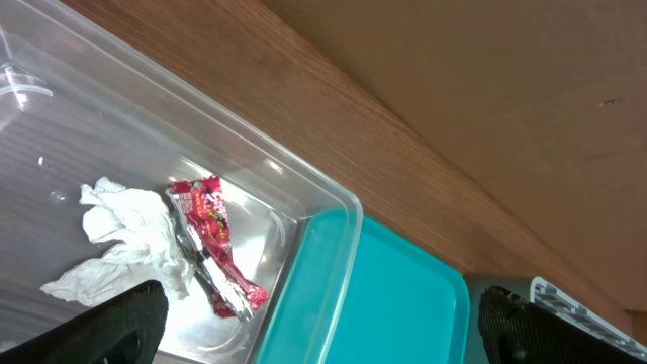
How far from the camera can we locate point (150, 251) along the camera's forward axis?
10.70 inches

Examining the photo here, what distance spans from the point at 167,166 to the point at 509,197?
1.864 feet

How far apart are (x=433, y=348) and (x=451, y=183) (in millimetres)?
261

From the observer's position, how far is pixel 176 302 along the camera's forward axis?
28.4cm

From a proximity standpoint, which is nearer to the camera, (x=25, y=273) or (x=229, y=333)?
(x=25, y=273)

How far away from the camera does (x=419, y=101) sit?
1.562 feet

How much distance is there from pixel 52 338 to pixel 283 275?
0.968 ft

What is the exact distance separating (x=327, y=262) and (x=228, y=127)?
0.482ft

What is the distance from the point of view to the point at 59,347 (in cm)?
5.9

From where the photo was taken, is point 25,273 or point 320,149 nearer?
point 25,273

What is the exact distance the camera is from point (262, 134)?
0.262 meters

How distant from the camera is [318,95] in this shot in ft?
1.444

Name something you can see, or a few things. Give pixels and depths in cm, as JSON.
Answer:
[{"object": "wrapper", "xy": [215, 243], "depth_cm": 28.6}, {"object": "tub", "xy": [405, 293], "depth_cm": 44.3}]

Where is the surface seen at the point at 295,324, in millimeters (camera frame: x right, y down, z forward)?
(-26, 130, 302)

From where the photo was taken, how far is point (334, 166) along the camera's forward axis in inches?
16.91

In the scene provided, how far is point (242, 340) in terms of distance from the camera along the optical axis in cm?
31.1

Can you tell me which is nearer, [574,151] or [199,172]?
[199,172]

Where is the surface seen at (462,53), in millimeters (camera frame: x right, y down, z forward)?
(163, -153, 386)
